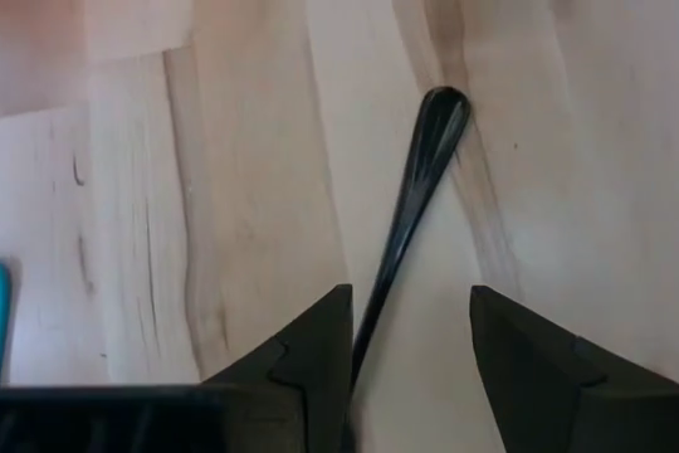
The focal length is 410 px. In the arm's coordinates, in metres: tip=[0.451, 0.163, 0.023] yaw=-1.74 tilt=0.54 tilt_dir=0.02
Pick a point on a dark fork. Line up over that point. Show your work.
Dark fork: pixel (421, 178)
Spot straight below the gripper: (415, 302)
Error right in the image ≈ 0.003 m
Error up in the image ≈ 0.041 m
Image right, in the arm's axes = (cos(yaw), sin(yaw)) = (cos(-1.74), sin(-1.74)) = (-0.168, -0.986)
Image up, in the arm's axes = (-sin(yaw), cos(yaw)) = (0.986, -0.168)
Move = error right × image right + error up × image up = 0.003 × (-0.168, -0.986) + 0.041 × (0.986, -0.168) = (0.040, -0.010) m
Goal = tip + move = (0.451, 0.163) + (0.040, -0.010) = (0.491, 0.153) m
Distance to move = √(0.040² + (-0.010)²) = 0.041 m
Already lined up (within 0.02 m)? 0.041 ≥ 0.02, so no
